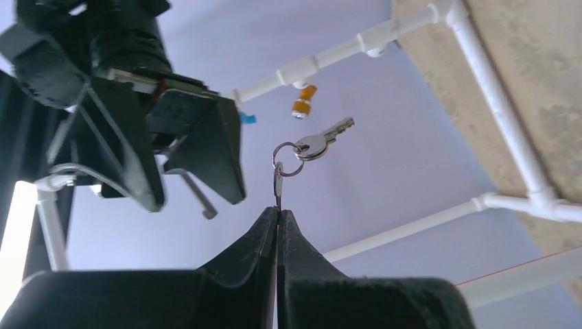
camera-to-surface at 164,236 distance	83.7 cm
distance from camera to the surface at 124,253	85.0 cm
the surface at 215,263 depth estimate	7.9 cm
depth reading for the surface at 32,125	184.4 cm
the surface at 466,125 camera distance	64.8 cm
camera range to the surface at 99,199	94.1 cm
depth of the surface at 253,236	10.1 cm
